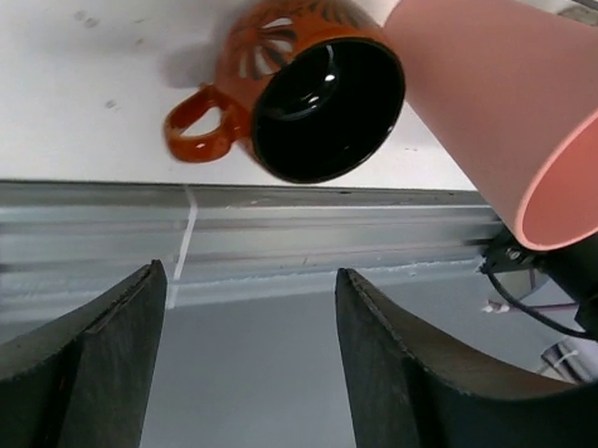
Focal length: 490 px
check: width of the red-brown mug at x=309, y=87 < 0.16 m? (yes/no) yes
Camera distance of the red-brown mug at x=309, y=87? 0.244 m
